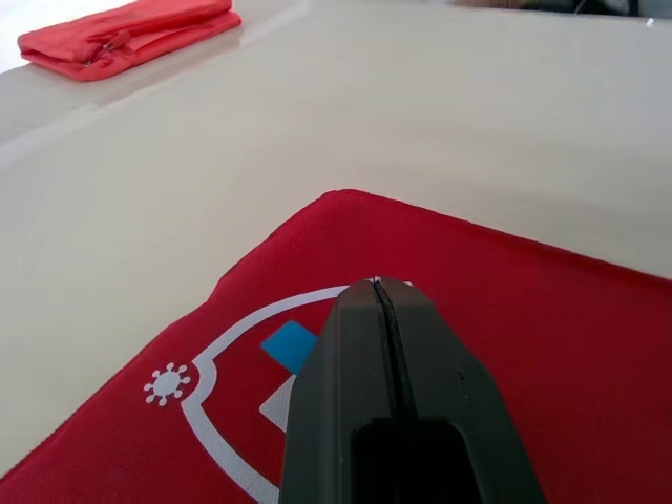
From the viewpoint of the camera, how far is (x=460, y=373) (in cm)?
6.3

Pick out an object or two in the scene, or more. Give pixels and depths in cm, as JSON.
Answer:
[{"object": "white emblem", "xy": [167, 384], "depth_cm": 11.4}]

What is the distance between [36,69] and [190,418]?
461 mm

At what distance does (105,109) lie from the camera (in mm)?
336

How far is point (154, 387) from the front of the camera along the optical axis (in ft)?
0.373

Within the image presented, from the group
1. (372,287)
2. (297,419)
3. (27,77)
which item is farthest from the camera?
(27,77)

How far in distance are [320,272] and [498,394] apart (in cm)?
8.8

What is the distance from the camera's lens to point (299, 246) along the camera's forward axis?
15.2 centimetres

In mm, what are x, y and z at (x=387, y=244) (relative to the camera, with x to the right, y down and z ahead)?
(19, -4, 156)

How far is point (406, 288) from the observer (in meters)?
0.085

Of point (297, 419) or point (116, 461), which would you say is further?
point (116, 461)

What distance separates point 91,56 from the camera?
15.90 inches

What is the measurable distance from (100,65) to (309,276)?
1.261 ft

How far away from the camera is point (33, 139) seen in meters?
0.305

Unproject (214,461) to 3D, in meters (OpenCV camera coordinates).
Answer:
(-0.029, 0.048, 0.096)

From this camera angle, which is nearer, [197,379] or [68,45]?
[197,379]

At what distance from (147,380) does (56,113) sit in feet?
1.050

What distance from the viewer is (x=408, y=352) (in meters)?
0.066
